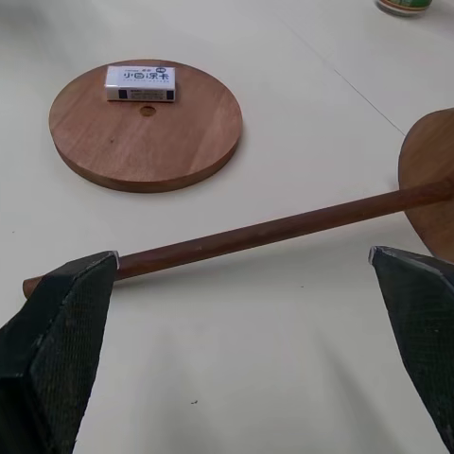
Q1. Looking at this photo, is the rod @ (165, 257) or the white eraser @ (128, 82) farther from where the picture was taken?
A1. the white eraser

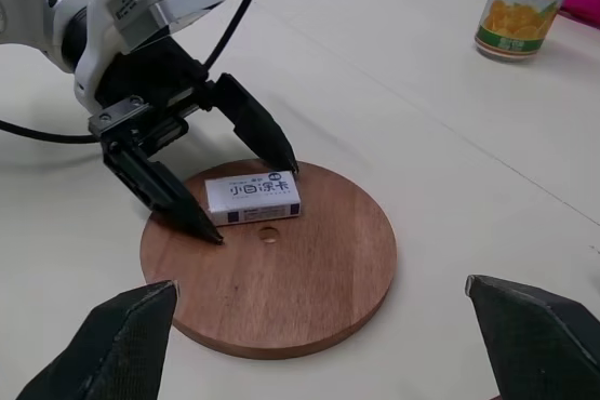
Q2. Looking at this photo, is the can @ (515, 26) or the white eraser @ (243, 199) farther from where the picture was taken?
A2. the can

